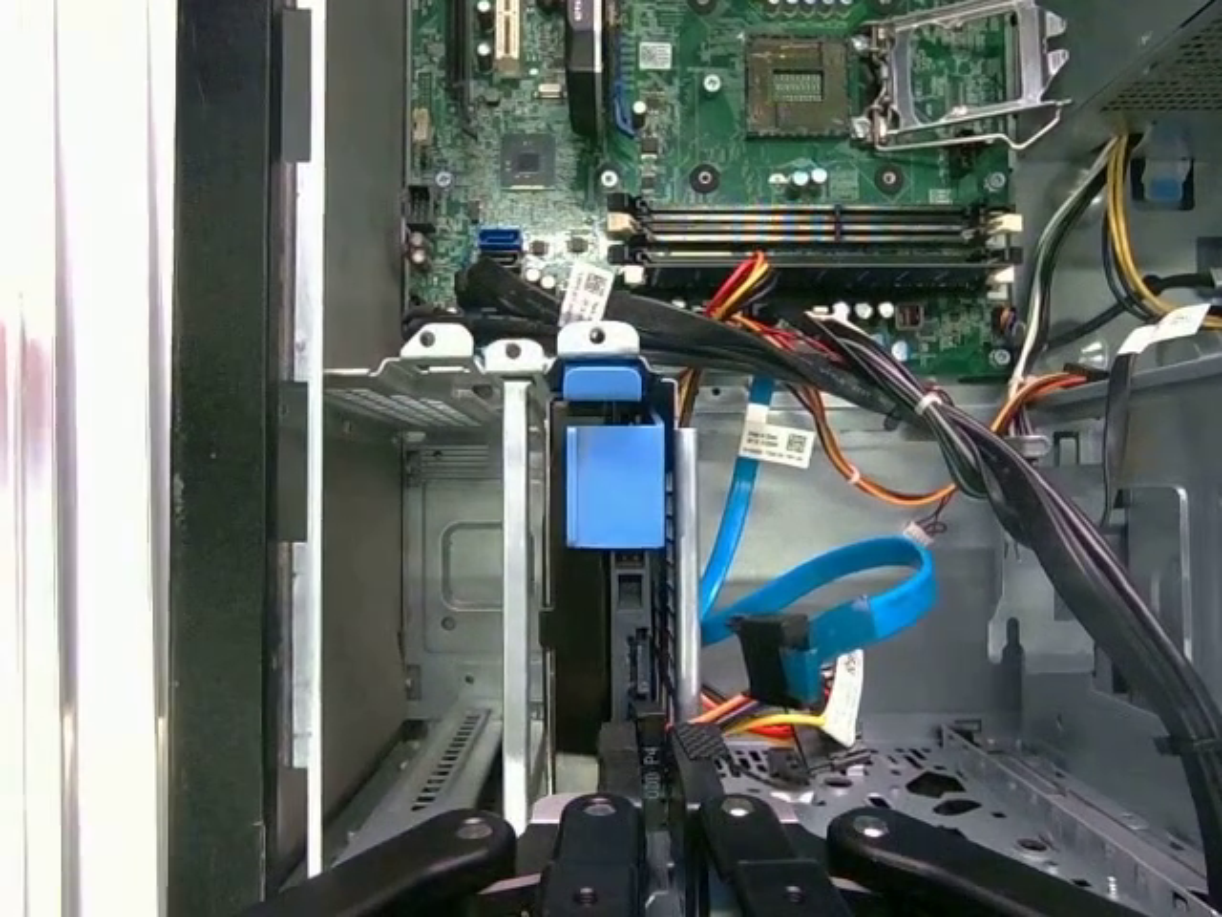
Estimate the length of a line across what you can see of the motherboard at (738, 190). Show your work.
True span ~ 24.2 cm
Edges: (405, 190), (1009, 190)
Span in the image = 1009 - 405 = 604 px
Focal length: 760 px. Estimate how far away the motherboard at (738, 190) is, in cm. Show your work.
Depth = focal length * true span / span in the image = 760 * 24.2 / 604 = 30.5 cm
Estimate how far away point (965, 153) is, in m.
0.299
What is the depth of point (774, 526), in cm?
31.6
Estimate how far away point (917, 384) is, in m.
0.237
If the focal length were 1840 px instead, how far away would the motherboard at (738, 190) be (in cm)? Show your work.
Depth = focal length * true span / span in the image = 1840 * 24.2 / 604 = 73.7 cm
